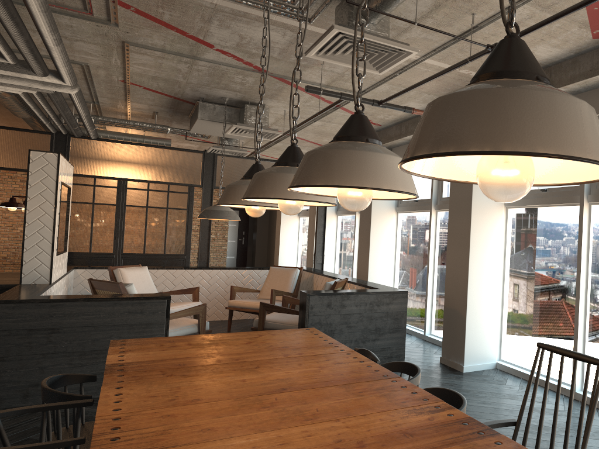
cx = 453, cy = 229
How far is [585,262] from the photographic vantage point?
4609 mm

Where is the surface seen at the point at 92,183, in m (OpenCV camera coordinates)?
(-6.08, -0.77, 8.19)

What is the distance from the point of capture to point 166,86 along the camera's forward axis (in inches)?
227

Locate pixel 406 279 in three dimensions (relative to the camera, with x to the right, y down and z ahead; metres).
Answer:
(-0.73, 0.79, 7.63)

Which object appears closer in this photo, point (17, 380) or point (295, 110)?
point (17, 380)

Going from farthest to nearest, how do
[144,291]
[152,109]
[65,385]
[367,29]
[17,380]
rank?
[152,109], [144,291], [17,380], [367,29], [65,385]

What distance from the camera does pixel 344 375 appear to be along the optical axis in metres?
2.24

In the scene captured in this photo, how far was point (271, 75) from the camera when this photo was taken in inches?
203

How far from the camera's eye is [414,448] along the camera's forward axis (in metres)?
1.50

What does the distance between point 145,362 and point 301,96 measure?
4.30 meters

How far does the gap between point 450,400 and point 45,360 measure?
355 centimetres

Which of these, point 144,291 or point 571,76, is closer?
point 571,76

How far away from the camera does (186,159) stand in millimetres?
8034

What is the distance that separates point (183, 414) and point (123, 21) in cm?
374

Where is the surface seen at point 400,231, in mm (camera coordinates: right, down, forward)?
(-867, 30, 7901)

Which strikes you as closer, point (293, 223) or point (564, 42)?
point (564, 42)

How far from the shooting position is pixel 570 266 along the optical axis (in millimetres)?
4820

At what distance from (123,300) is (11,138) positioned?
4787 millimetres

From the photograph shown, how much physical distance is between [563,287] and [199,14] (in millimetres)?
3977

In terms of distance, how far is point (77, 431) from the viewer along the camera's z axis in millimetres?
1952

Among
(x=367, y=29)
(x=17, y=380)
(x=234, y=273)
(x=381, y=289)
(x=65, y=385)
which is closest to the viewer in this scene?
(x=65, y=385)

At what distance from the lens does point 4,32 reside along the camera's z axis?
4337mm

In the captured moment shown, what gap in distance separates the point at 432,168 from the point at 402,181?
0.37 metres
